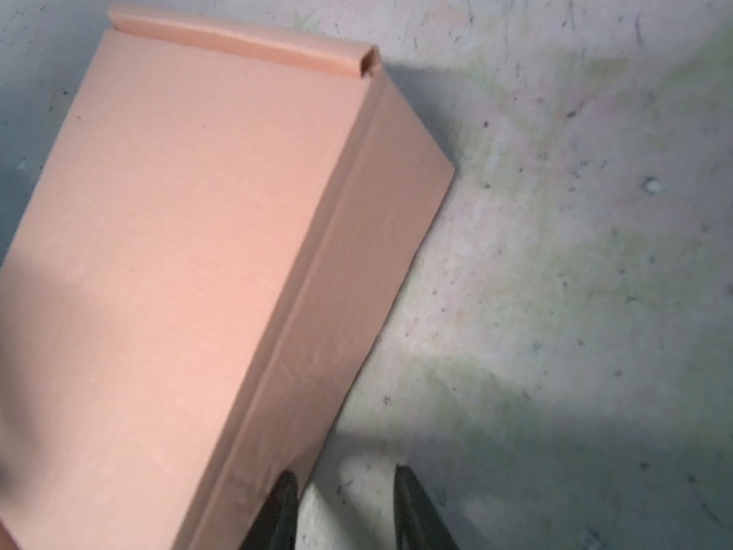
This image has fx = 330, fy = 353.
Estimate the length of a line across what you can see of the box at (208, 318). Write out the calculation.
True span: about 12.8 cm
Edges: (15, 235), (352, 381)
Apparent span = sqrt((352 - 15)^2 + (381 - 235)^2) = 367 px
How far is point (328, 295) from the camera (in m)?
0.085
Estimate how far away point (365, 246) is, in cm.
8.8
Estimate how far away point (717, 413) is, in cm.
7.9
